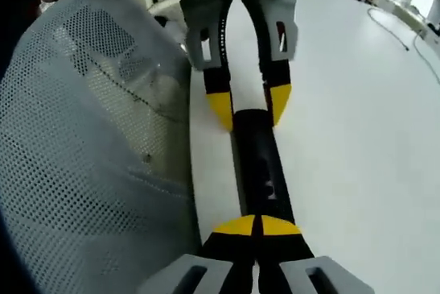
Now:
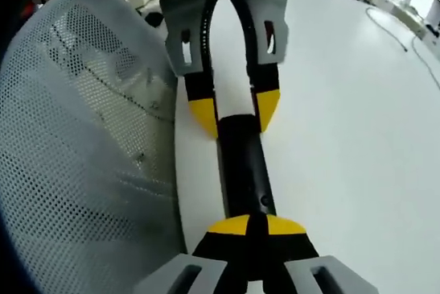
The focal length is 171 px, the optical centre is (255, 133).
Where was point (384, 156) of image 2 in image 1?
[391, 149]
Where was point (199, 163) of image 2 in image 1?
[215, 156]
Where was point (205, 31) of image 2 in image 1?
[223, 30]
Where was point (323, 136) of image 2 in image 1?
[334, 130]
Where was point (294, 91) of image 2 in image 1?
[304, 88]
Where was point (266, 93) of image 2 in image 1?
[279, 87]
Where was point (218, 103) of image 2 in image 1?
[233, 97]
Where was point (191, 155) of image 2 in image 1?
[207, 149]
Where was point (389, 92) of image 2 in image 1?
[393, 89]
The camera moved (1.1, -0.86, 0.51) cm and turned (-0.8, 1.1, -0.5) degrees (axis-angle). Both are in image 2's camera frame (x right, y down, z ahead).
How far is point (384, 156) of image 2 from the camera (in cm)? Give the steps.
Match in image 1: (391, 149)
Lens distortion: too large to triangulate
Depth by eye ≈ 16.7 cm
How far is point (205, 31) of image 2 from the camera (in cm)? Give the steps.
Match in image 1: (223, 30)
Lens distortion: too large to triangulate
Depth by eye ≈ 10.6 cm
